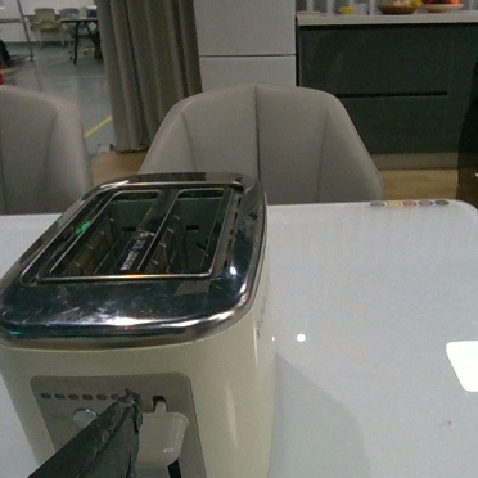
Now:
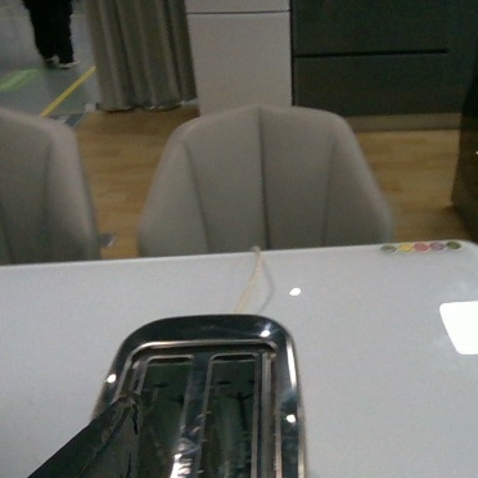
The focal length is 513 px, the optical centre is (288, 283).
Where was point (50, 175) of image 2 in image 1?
[52, 143]
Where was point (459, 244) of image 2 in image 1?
[448, 202]
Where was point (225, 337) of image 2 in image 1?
[195, 180]
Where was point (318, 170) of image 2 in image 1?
[310, 143]
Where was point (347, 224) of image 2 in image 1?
[339, 193]
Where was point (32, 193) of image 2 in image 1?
[34, 161]
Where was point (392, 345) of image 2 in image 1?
[376, 269]
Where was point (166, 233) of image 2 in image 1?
hidden
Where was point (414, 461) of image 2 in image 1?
[394, 354]
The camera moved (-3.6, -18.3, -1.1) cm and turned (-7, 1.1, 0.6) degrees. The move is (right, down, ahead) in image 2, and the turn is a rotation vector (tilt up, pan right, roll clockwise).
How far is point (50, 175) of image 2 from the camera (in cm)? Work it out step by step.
Match in image 1: (52, 143)
Lens distortion: small
Without the rotation = (52, 143) rotated by (7, -1.1, -0.6) degrees = (28, 74)
Shift in y = 74 - 175 = -101 px
Pixels from centre = 74 - 283 = -209 px
Depth = (focal length · move down - pixels from centre · move ahead) / shift = (513 · (-18.3) - (-209) · (-1.1)) / (-101) = (-9387.9 - 229.9) / (-101) = -9617.8 / (-101) = 95.2 cm
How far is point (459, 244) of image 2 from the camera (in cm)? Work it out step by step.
Match in image 1: (448, 202)
Lens distortion: small
Without the rotation = (448, 202) rotated by (7, -1.1, -0.6) degrees = (440, 135)
Shift in y = 135 - 244 = -109 px
Pixels from centre = 135 - 283 = -148 px
Depth = (focal length · move down - pixels from centre · move ahead) / shift = (513 · (-18.3) - (-148) · (-1.1)) / (-109) = (-9387.9 - 162.8) / (-109) = -9550.7 / (-109) = 87.6 cm
